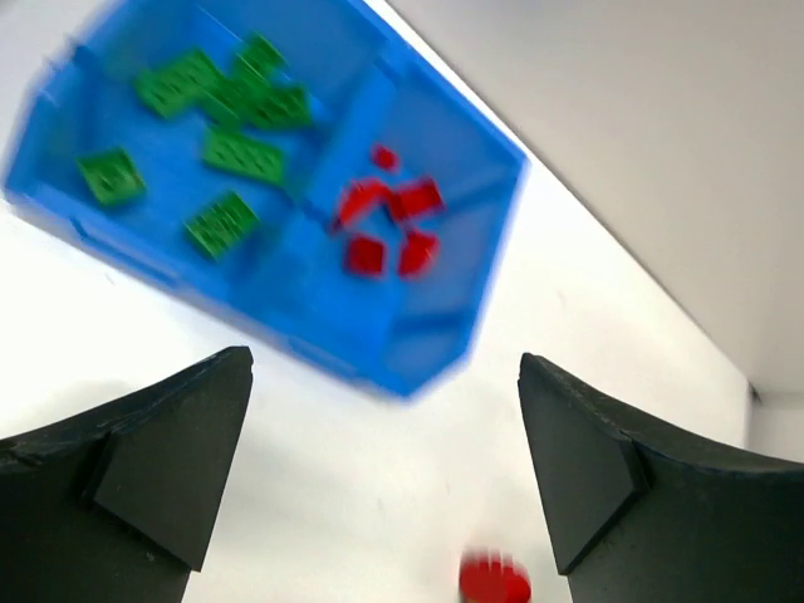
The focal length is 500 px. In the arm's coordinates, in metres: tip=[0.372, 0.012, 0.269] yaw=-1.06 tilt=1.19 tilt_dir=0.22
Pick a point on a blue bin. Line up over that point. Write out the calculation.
Blue bin: at (434, 358)
Going straight down, the gripper lands at: (184, 389)
Gap right in the picture ≈ 0.162 m
Gap up in the picture ≈ 0.026 m
Picture right, in the arm's axes = (cos(yaw), sin(yaw)) = (cos(-1.06), sin(-1.06)) = (0.489, -0.872)
Picture up, in the arm's axes = (-sin(yaw), cos(yaw)) = (0.872, 0.489)
Move = gap right × picture right + gap up × picture up = 0.162 × (0.489, -0.872) + 0.026 × (0.872, 0.489) = (0.102, -0.129) m
Goal = tip + move = (0.372, 0.012) + (0.102, -0.129) = (0.474, -0.117) m
Distance to move = √(0.102² + (-0.129)²) = 0.164 m
Lined up before the move (within 0.02 m)? 0.164 ≥ 0.02, so no
